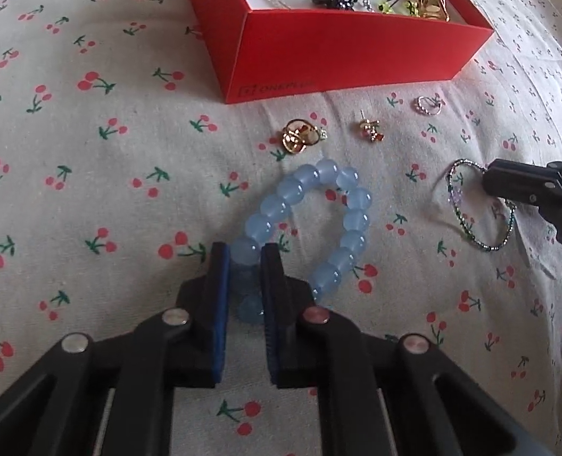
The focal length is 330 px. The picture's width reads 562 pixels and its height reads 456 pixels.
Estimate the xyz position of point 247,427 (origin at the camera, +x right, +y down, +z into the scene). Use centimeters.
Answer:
(-1.0, 7.5, 10.5)

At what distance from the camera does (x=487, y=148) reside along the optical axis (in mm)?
187

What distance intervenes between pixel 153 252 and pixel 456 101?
0.21 metres

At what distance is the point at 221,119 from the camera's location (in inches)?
5.50

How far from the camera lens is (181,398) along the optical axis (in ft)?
0.34

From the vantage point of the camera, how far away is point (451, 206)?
0.16 metres

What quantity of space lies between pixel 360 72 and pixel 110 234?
14.5 cm

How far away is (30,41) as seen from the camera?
0.12 metres

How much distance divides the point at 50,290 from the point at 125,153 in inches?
2.54

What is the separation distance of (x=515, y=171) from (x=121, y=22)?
24.2 centimetres

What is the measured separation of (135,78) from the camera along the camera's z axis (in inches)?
5.12

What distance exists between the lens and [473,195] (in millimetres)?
171

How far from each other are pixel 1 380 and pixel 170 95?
5.85 inches

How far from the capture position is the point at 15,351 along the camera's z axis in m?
0.09

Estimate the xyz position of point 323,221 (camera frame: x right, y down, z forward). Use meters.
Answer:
(0.018, -0.002, 0.141)

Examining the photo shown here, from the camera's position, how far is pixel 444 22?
0.13 metres

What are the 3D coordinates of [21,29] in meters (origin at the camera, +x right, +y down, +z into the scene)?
(-0.150, -0.110, 0.118)

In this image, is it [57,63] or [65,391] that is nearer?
[65,391]

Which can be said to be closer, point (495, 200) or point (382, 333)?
point (382, 333)

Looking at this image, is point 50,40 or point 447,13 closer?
point 50,40

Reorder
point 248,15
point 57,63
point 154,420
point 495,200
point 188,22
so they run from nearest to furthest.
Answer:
point 154,420 → point 248,15 → point 57,63 → point 188,22 → point 495,200

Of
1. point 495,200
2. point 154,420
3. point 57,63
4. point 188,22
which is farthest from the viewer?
point 495,200

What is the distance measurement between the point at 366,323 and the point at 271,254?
53 mm
